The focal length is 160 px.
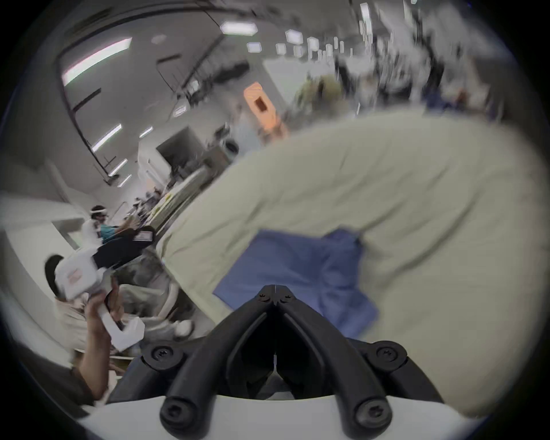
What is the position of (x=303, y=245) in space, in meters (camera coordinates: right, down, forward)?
(0.048, 0.042, 0.273)

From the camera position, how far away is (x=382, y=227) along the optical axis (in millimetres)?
216

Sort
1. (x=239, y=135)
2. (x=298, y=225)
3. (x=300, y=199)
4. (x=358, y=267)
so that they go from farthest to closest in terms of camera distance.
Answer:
(x=239, y=135) > (x=300, y=199) > (x=298, y=225) > (x=358, y=267)

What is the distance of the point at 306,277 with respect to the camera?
8.97 inches

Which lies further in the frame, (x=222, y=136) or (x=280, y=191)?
(x=222, y=136)

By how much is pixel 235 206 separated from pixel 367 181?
0.45 meters

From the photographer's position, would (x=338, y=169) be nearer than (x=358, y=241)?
No

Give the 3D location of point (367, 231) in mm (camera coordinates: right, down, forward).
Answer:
(145, 17, 228)

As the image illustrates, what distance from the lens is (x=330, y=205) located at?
0.32 m

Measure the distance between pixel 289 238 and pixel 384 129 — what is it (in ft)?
1.65

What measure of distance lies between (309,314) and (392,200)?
0.848ft

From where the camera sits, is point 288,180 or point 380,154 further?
point 288,180

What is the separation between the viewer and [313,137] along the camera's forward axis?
0.71m

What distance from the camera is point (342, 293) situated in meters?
0.18

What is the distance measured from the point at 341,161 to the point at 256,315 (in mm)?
440

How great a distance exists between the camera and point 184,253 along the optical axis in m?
0.54

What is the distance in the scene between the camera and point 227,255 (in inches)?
15.89

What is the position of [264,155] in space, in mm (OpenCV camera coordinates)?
(-60, -385, 924)

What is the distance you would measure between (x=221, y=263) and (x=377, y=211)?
1.204 feet

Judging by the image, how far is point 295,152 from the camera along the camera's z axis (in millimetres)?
670

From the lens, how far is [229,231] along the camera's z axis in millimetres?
484

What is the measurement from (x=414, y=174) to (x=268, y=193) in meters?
0.41

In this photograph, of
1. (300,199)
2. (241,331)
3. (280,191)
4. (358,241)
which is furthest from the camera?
(280,191)
